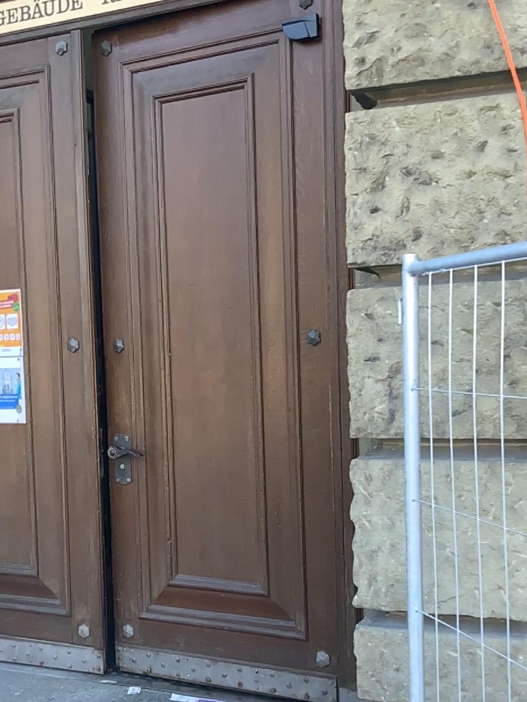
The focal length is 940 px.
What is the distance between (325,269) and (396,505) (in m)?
1.18

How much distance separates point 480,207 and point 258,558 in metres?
1.82

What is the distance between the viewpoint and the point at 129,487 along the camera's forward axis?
4101 millimetres

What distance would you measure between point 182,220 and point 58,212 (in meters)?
0.59

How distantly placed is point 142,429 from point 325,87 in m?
1.60

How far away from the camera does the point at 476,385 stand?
2.64m

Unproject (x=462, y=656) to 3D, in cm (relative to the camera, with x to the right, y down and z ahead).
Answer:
(57, 88, 269)

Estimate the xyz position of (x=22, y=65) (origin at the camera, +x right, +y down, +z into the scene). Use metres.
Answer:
(-1.07, -1.26, 4.22)

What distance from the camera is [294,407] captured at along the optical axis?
3.72 metres

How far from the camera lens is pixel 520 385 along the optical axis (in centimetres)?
256

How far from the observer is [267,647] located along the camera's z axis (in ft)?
12.5

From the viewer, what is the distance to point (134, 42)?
13.2ft

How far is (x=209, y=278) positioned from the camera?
3.90 metres

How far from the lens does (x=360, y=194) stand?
273 centimetres

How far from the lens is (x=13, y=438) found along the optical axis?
4282 mm

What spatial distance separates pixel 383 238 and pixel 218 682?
2.11 meters

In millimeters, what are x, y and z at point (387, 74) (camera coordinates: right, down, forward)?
(351, -784, 2716)
